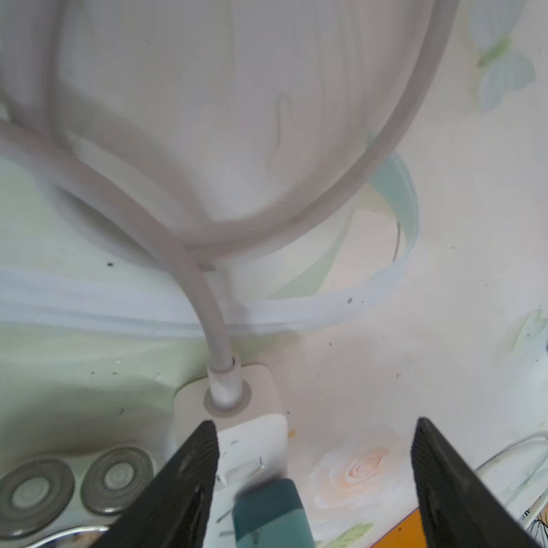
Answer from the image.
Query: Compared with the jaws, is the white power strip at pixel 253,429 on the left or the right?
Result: Left.
